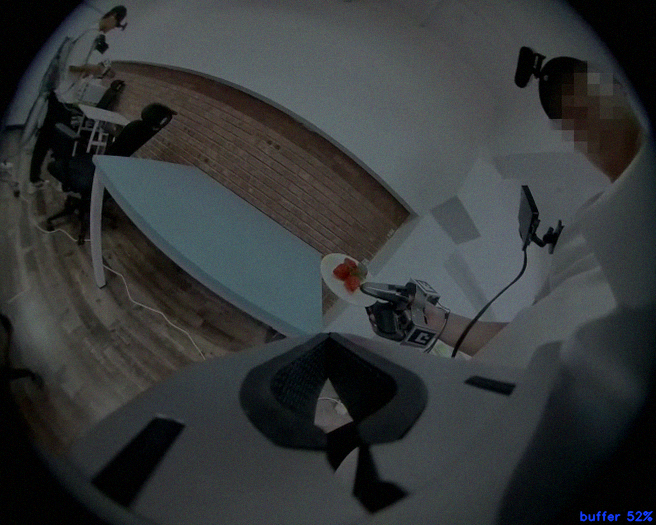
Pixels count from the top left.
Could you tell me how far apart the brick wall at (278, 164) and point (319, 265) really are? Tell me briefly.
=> Around 73.9 centimetres.
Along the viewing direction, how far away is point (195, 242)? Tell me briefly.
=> Approximately 37.1 centimetres.
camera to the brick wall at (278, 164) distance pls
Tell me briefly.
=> About 93.2 centimetres from the camera.
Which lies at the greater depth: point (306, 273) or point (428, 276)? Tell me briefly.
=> point (428, 276)
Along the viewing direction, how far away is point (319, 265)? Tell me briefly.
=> Somewhere near 93.2 centimetres.
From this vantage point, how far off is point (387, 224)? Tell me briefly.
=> Around 112.0 centimetres.
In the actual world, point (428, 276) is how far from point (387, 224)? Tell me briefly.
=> Estimated: 51.7 centimetres.
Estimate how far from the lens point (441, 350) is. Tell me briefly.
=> Maybe 102.2 centimetres.
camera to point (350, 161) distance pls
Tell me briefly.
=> 95.2 centimetres from the camera.
